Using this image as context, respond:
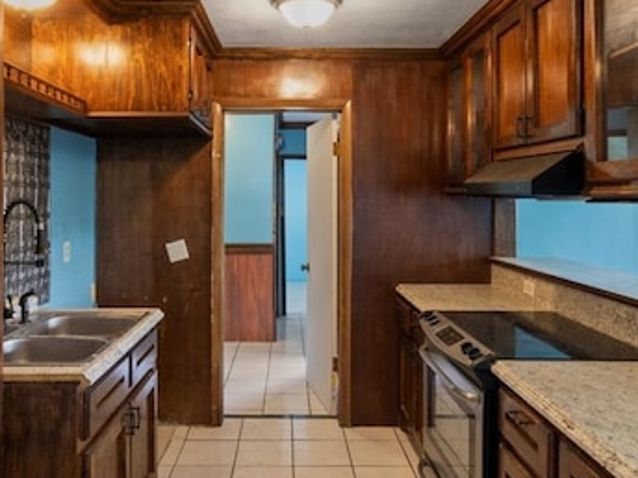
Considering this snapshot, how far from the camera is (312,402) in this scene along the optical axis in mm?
3942

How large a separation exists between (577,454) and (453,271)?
2.20 meters

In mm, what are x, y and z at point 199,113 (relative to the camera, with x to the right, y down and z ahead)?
(-661, -688, 2900)

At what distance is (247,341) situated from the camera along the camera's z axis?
551 cm

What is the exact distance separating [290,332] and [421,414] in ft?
10.7

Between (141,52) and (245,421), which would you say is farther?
(245,421)

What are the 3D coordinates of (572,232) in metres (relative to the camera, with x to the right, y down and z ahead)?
(1.53, -0.05, 3.42)

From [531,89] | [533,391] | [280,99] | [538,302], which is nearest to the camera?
[533,391]

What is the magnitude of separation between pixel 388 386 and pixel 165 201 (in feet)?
6.05

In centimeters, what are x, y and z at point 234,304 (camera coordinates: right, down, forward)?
(-87, 65, 548)

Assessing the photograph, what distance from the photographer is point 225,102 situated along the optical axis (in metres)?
3.37

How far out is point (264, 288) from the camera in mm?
5486

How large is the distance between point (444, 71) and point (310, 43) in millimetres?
885

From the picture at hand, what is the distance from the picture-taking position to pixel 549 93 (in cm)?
224

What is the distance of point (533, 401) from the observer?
5.21 ft

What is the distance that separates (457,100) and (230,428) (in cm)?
247

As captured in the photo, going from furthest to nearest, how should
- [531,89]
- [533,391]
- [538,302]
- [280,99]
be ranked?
1. [280,99]
2. [538,302]
3. [531,89]
4. [533,391]

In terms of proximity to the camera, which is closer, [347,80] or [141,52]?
[141,52]

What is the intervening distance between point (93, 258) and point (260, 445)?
4.98 ft

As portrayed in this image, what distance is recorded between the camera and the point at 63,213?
284cm

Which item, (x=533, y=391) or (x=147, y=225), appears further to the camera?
(x=147, y=225)

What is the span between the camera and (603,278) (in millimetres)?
2555

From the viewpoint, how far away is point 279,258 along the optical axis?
20.3ft
